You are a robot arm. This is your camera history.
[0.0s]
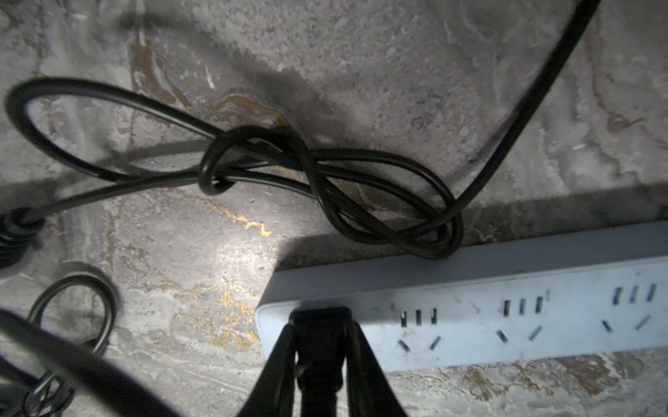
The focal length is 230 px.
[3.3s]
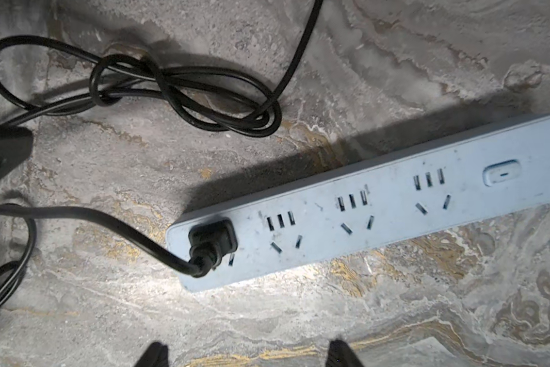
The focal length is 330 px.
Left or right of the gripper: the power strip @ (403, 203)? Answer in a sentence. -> Relative to the gripper, the power strip @ (403, 203) is on the right.
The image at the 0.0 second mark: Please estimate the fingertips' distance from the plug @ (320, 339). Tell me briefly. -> The plug @ (320, 339) lies roughly 1.1 centimetres from the fingertips.
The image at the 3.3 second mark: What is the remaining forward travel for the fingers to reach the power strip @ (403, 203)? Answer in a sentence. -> The remaining forward travel before the fingers are even with the power strip @ (403, 203) is 9.6 centimetres.
